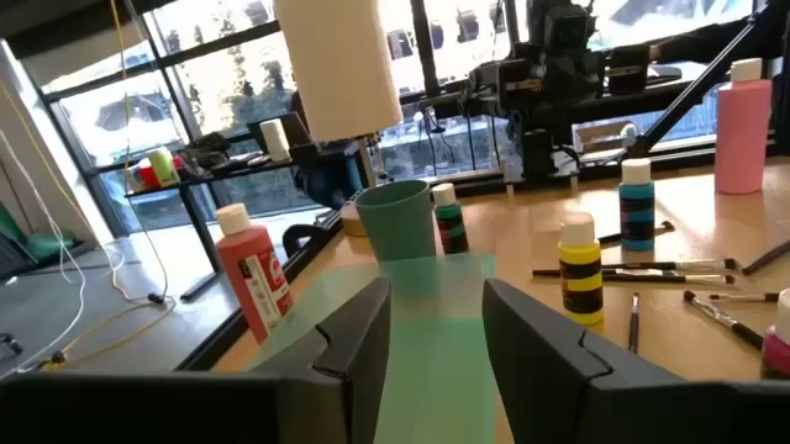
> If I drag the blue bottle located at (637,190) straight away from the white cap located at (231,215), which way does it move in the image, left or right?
Right
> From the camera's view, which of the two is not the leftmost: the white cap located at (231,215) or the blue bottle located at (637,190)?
The blue bottle
